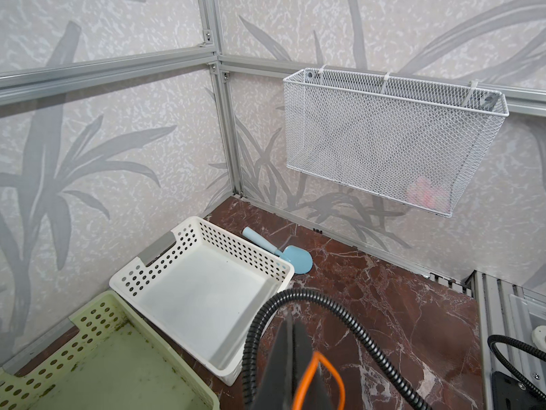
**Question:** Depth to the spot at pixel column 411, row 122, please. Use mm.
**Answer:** 346 mm.

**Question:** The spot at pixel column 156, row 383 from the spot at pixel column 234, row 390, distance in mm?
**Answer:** 132 mm.

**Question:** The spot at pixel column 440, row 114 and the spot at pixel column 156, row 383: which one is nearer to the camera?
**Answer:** The spot at pixel column 440, row 114.

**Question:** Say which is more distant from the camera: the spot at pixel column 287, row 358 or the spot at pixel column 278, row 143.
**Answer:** The spot at pixel column 278, row 143.

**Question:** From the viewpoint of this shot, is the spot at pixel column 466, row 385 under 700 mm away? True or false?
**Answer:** True.

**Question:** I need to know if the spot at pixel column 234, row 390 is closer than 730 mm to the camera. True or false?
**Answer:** True.

